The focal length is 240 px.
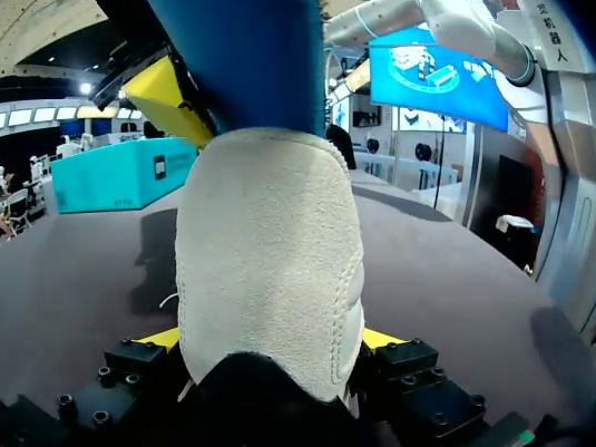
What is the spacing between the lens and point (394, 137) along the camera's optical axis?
4.285 meters

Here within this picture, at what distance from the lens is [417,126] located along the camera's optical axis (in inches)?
142.65

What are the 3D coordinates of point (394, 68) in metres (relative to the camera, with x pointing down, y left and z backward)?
(-1.050, -0.683, -1.249)

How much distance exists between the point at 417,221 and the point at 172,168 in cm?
57.0

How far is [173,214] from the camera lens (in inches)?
14.48

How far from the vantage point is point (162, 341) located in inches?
2.99

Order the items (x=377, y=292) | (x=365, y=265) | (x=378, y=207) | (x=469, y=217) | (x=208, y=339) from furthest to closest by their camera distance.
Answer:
(x=469, y=217), (x=378, y=207), (x=365, y=265), (x=377, y=292), (x=208, y=339)

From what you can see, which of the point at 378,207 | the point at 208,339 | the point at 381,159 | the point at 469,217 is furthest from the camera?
the point at 381,159

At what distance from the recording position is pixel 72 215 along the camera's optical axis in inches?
13.82

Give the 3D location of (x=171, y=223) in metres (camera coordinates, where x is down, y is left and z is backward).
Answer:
(-0.002, 0.197, -0.330)

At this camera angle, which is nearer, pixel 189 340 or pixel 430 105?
pixel 189 340

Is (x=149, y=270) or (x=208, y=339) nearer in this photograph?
(x=208, y=339)

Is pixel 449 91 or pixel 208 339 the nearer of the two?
pixel 208 339

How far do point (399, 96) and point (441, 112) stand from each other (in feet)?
1.003

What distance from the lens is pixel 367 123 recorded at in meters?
5.003

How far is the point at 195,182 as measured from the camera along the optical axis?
0.225ft

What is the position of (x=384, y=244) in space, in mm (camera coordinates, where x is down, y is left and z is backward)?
(26, -114, -293)

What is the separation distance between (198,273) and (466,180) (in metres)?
2.052

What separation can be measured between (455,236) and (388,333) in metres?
0.283

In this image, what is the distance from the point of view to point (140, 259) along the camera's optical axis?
0.219 metres

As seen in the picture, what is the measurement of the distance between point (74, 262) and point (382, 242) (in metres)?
0.403

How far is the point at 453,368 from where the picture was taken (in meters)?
0.110

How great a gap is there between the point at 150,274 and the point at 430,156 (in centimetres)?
396.1
